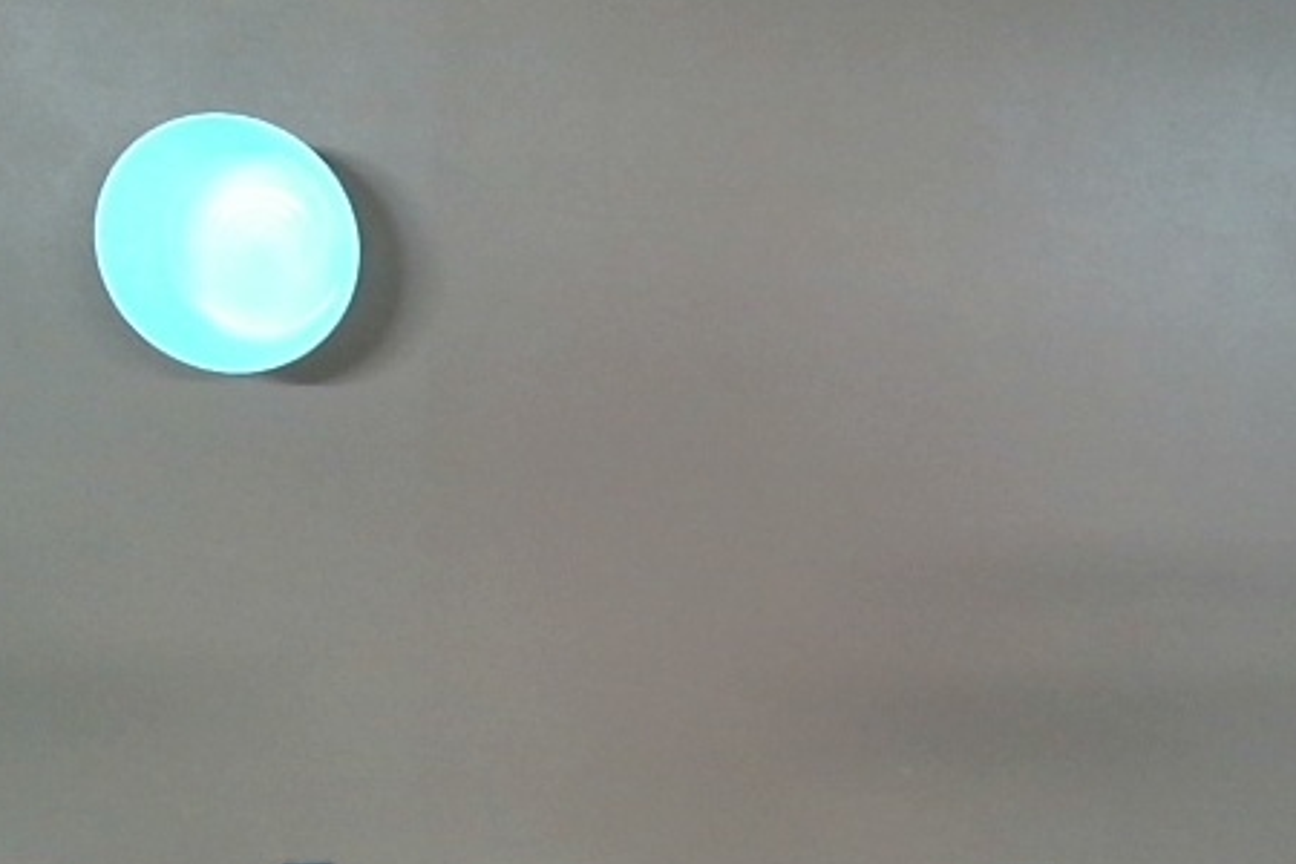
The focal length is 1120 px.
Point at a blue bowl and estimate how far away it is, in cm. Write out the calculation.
Location: (231, 240)
Endpoints: (137, 333), (316, 154)
Apparent size = sqrt((316 - 137)^2 + (333 - 154)^2) = 253 px
Actual size ≈ 12.4 cm
Depth = focal length * actual size / apparent size = 1120 * 12.4 / 253 = 54.9 cm
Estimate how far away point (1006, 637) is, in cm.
63.8
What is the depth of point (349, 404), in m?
0.582
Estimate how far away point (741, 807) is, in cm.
64.2
